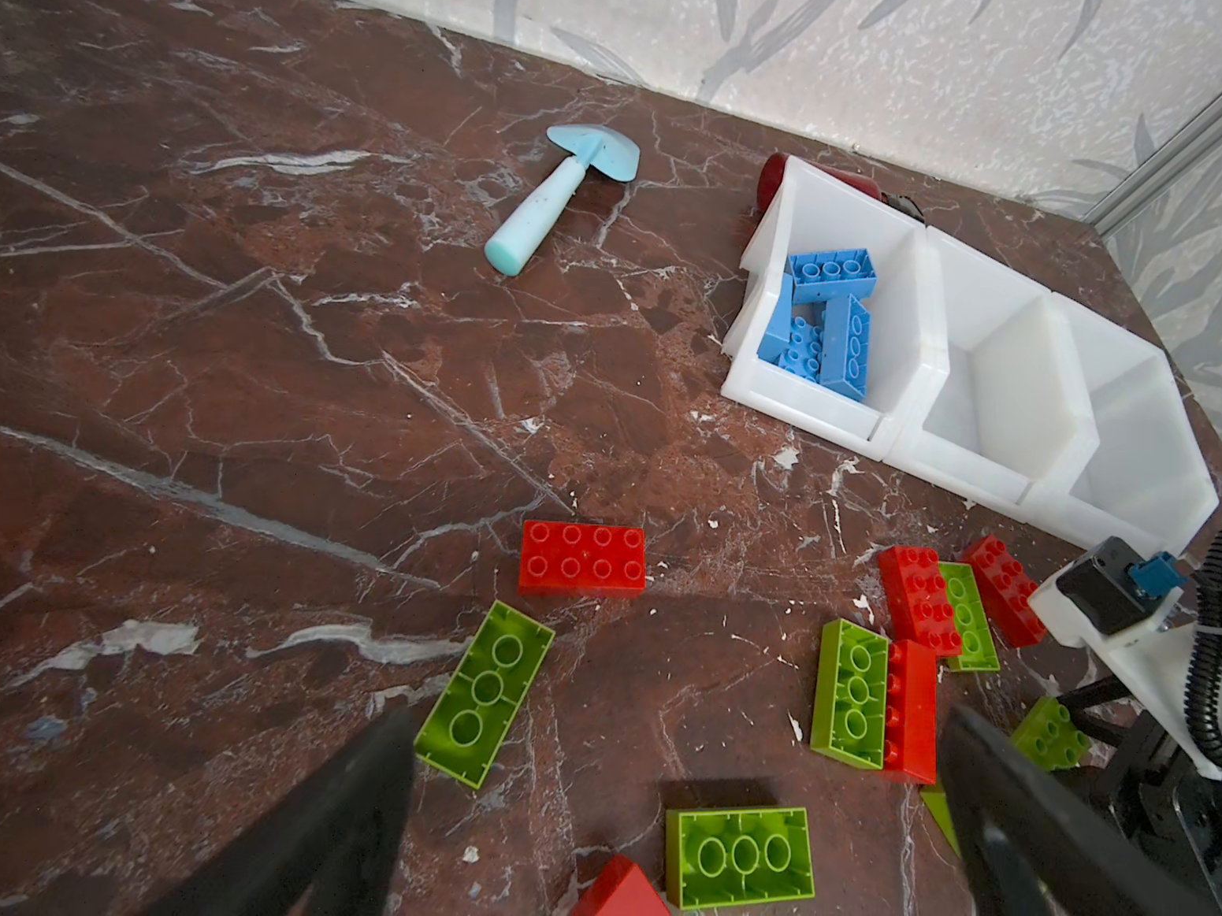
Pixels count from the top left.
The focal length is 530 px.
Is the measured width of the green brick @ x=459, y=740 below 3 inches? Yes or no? Yes.
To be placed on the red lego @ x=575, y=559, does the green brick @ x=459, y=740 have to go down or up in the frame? up
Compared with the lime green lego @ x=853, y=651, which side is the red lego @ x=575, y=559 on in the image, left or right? left
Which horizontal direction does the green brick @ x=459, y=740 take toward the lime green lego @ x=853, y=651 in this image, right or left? right
